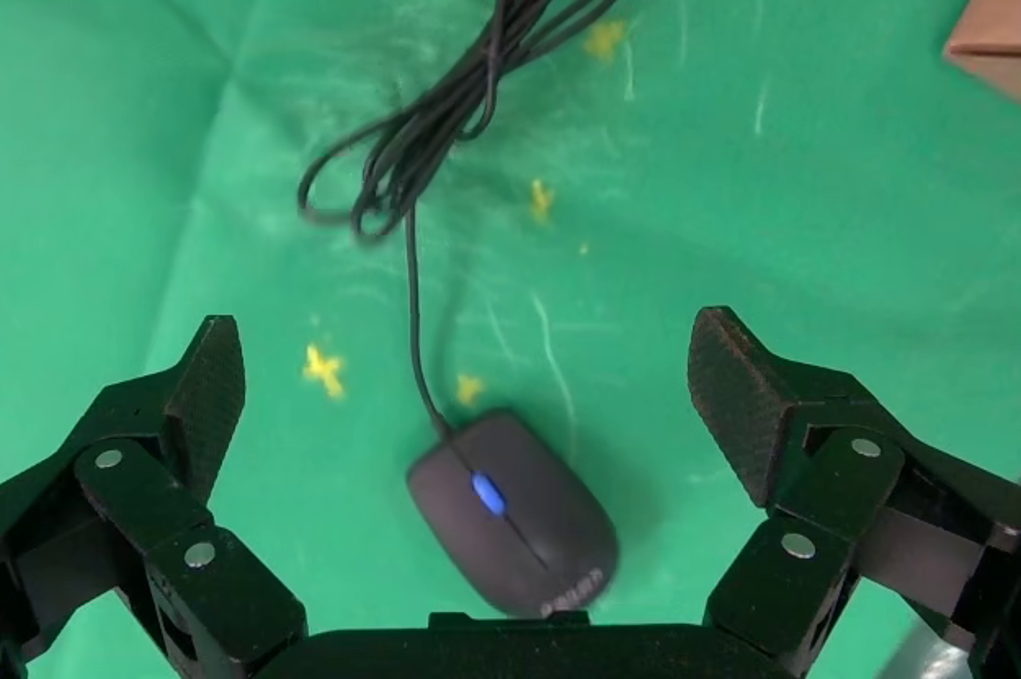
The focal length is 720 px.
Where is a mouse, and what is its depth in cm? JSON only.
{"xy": [513, 514], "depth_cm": 28.6}
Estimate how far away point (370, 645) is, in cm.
6.7
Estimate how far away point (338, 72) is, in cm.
23.0
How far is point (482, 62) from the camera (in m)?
0.23
